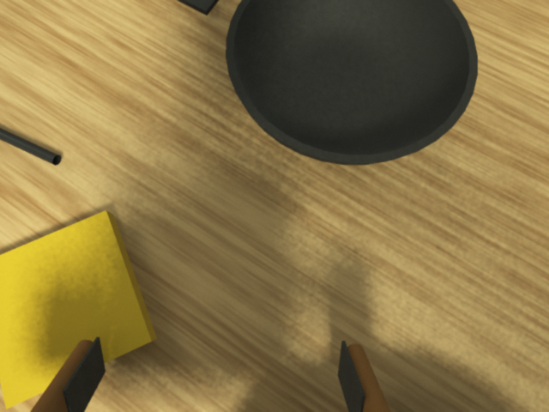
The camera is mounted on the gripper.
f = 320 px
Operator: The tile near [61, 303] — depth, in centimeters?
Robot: The tile near [61, 303] sits about 11.1 centimeters away.
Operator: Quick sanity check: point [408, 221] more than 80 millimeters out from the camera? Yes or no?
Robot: Yes.
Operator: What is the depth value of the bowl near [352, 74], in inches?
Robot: It's roughly 5.8 inches from the lens.
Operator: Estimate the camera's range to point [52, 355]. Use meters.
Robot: Maybe 0.106 meters.
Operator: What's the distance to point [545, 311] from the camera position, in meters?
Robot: Somewhere near 0.130 meters.
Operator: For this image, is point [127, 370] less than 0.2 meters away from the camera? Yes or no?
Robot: Yes.
